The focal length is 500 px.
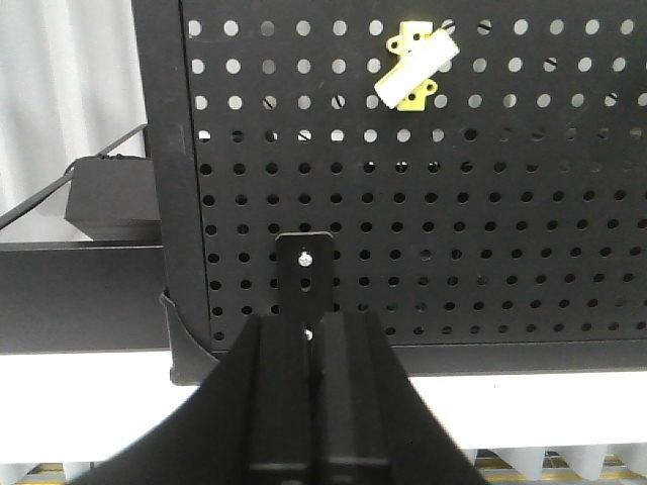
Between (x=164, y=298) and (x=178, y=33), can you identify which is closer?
(x=178, y=33)

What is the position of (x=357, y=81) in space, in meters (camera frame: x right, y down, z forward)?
(0.021, -0.063, 0.227)

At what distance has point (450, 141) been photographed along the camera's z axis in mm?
239

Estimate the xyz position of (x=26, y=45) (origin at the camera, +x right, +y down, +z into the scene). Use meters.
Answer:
(-0.511, -0.314, 0.900)

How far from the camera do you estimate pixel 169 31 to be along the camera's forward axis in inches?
8.50

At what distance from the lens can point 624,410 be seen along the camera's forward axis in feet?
0.916

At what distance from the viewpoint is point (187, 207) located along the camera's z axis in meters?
0.246

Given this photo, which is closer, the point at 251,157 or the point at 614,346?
the point at 251,157

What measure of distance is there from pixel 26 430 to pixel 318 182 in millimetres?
207

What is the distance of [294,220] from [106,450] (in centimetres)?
15.8

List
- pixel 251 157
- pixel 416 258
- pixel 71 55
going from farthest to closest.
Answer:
1. pixel 71 55
2. pixel 416 258
3. pixel 251 157

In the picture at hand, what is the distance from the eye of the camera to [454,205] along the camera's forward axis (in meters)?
0.251

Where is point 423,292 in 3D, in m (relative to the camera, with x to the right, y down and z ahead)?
(0.060, 0.039, 0.270)

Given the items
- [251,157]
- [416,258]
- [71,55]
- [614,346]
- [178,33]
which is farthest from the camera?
[71,55]

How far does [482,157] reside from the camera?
0.795 ft

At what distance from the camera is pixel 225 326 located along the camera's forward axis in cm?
27.2

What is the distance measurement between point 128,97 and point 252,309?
815 mm

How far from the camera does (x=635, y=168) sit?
0.812ft

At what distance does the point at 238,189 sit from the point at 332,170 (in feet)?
0.155

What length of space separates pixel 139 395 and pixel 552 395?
234 millimetres

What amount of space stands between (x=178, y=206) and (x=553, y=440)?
23.9 cm

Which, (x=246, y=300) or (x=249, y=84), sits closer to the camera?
(x=249, y=84)

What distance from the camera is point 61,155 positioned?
0.982 m
